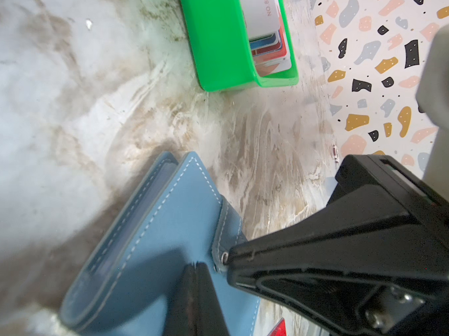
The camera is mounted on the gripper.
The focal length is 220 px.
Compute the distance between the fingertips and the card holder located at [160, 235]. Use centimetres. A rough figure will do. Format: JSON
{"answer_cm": 3}
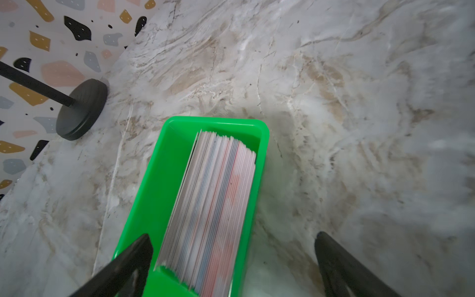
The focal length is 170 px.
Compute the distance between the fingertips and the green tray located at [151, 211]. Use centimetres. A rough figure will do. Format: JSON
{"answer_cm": 8}
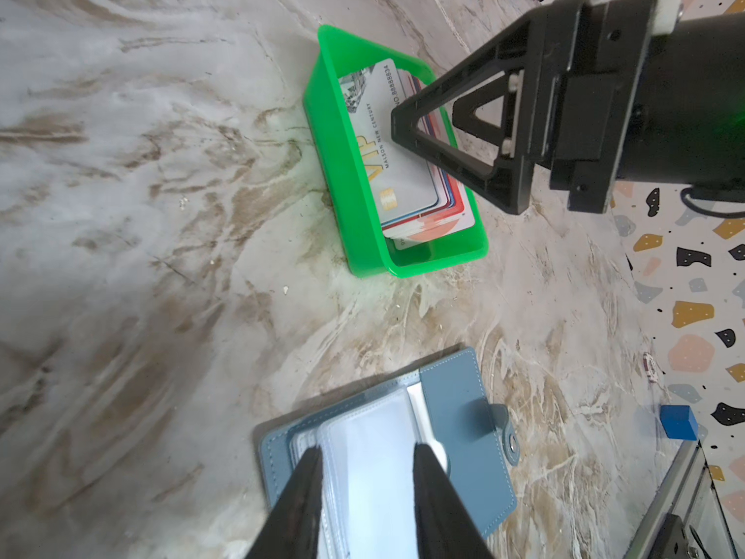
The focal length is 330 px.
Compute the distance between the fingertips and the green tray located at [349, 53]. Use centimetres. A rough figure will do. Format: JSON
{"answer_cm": 20}
